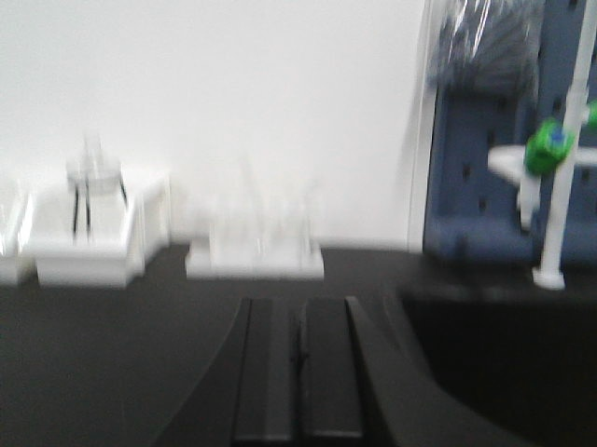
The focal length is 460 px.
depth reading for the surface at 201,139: 845 mm.
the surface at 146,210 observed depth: 746 mm.
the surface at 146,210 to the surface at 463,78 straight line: 540 mm.
